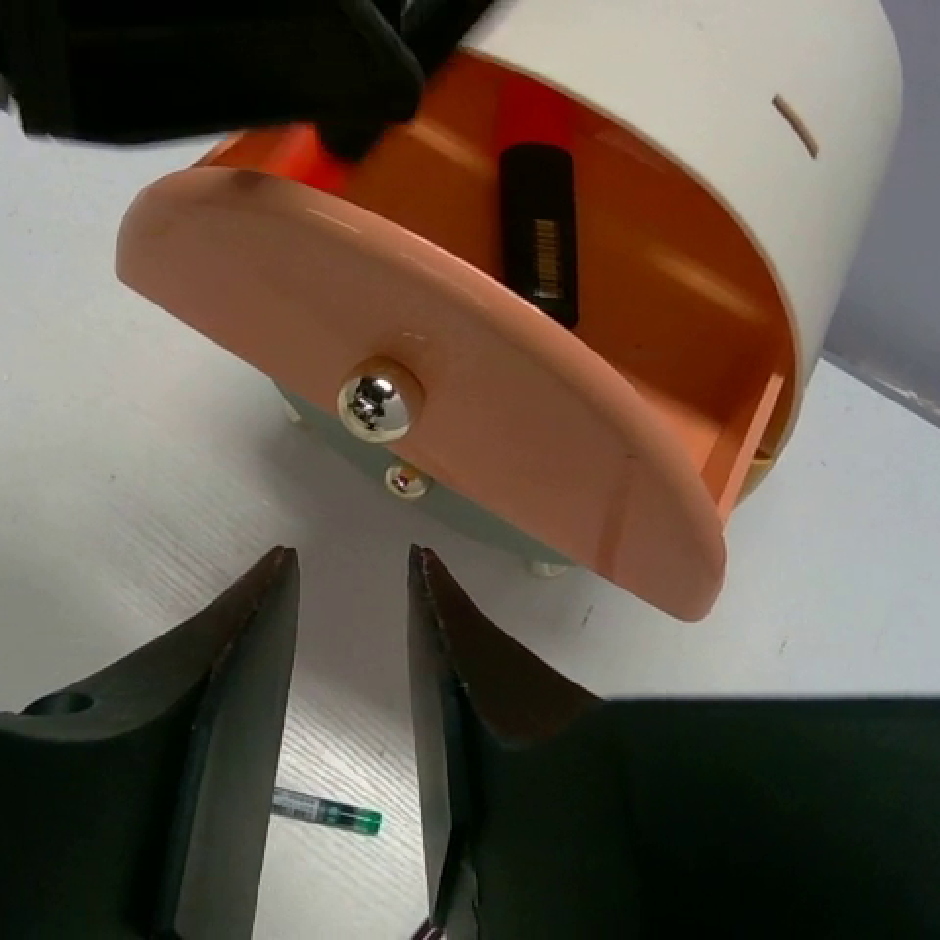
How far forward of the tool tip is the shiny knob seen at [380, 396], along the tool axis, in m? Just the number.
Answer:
0.06
